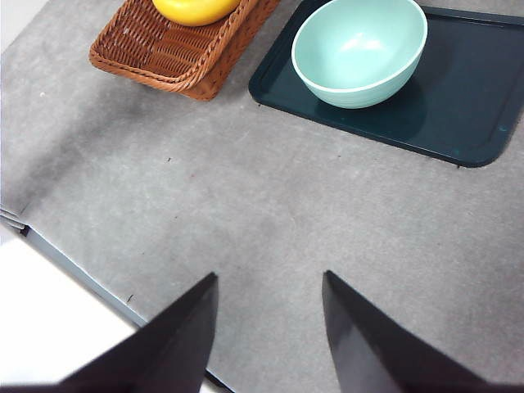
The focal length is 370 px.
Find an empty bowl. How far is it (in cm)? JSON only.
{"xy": [359, 50], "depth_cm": 38.8}
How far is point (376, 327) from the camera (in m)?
0.085
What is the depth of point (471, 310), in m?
0.270
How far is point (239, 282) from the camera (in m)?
0.339
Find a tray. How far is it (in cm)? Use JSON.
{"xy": [458, 106], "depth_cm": 33.5}
